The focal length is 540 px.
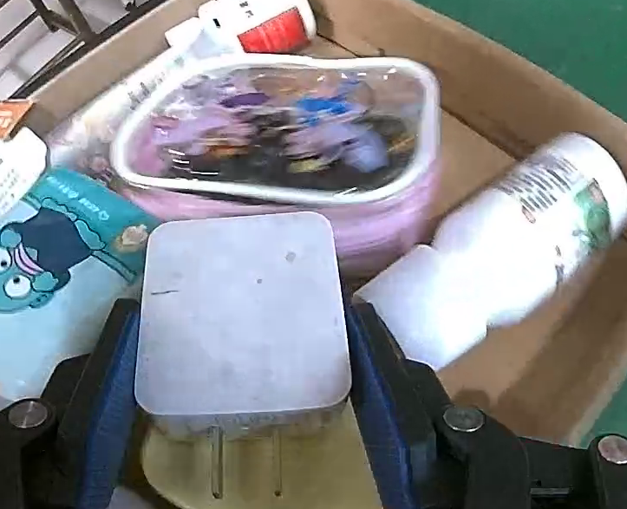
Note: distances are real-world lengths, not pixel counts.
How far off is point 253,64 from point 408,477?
14.2cm

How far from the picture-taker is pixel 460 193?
16.6 cm

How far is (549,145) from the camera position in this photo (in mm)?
136

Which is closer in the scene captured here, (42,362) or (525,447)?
(525,447)

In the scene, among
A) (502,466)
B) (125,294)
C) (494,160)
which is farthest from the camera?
(494,160)

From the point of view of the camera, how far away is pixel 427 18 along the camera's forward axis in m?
0.158

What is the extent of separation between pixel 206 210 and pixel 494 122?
3.81 inches

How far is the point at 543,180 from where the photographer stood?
0.416 ft

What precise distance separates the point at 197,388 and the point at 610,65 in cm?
19.3

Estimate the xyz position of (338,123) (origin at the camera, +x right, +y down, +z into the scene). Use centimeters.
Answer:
(0.7, -3.7, 14.8)

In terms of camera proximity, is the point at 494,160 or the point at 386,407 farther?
the point at 494,160

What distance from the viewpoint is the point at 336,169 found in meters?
0.137

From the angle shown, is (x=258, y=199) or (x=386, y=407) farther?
(x=258, y=199)

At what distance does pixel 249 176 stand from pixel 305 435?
0.224 ft

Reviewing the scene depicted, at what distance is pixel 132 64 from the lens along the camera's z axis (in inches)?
7.81

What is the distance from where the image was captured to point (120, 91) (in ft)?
0.580

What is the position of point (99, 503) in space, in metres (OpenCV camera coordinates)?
(-0.032, 0.041, 0.074)

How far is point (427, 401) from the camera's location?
8.9 centimetres

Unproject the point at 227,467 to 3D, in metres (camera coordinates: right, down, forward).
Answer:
(-0.018, 0.050, 0.116)

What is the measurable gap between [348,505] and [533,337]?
0.069m

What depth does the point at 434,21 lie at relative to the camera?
15.7 centimetres

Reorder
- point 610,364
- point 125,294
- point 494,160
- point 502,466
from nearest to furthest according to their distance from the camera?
point 502,466 → point 610,364 → point 125,294 → point 494,160

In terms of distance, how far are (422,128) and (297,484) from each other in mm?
96
